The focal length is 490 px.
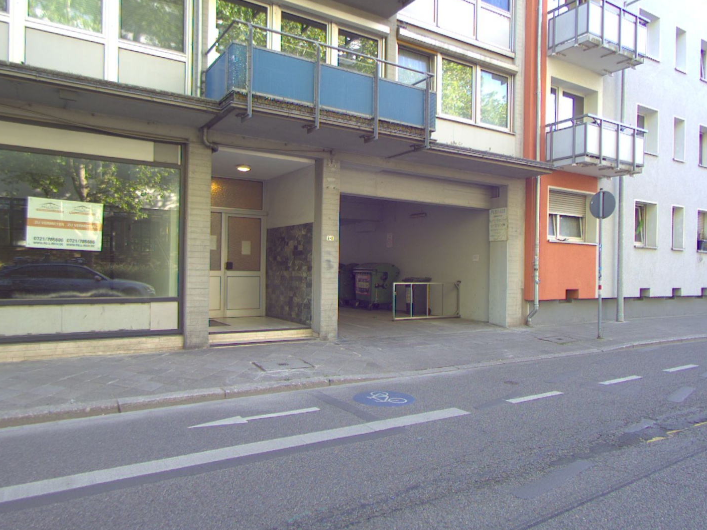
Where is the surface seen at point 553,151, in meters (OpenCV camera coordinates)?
(4.91, -2.70, 12.62)

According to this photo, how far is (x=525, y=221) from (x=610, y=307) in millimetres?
4536

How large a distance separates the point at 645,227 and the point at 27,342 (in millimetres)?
16702

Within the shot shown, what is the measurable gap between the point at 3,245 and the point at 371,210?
1395cm

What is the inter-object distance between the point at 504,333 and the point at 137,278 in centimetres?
831

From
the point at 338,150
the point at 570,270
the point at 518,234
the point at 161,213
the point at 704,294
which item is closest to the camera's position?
the point at 161,213

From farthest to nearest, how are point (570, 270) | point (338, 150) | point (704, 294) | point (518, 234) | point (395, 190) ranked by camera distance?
1. point (704, 294)
2. point (570, 270)
3. point (518, 234)
4. point (395, 190)
5. point (338, 150)

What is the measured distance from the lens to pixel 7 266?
17.9 m

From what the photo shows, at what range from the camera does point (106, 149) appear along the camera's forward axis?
24.1ft

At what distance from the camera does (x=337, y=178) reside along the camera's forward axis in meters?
10.3

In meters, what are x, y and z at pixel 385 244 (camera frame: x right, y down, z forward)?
(1.05, -0.64, 16.47)

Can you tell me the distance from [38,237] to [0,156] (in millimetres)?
1564

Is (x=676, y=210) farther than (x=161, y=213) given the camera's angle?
Yes

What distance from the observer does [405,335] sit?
10.2 m

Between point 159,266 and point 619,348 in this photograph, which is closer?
point 159,266

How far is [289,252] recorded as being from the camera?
33.8 ft

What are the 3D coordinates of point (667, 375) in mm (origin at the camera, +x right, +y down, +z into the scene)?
(4560, 1544, 7559)

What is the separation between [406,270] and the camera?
51.2 feet

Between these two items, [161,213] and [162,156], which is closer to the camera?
[162,156]

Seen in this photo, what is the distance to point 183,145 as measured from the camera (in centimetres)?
797

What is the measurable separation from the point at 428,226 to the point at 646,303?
7.46 metres

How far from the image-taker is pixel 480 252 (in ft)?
43.4

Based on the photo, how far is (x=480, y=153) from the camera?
10.5m
